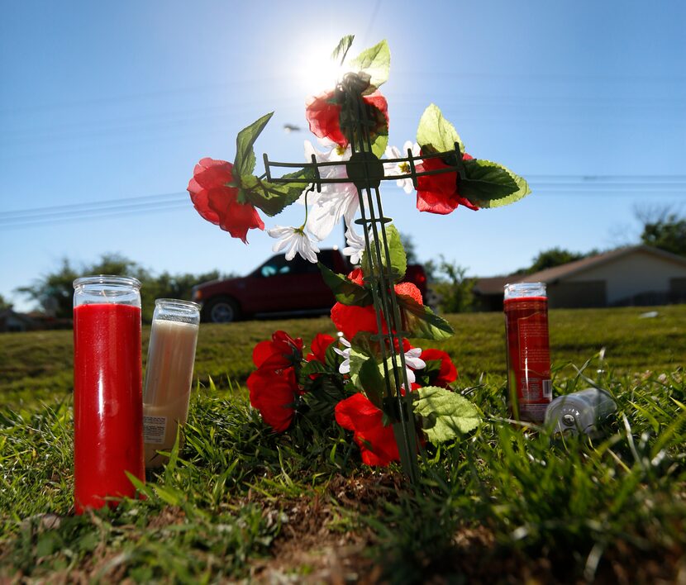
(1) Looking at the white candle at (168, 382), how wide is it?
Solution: 51 mm
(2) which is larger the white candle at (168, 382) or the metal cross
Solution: The metal cross
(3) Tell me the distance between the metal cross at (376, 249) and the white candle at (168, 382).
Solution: 314 mm
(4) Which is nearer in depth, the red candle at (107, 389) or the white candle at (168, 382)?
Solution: The red candle
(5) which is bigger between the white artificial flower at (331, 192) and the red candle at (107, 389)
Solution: The red candle
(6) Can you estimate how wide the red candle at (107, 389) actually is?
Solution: 65 mm
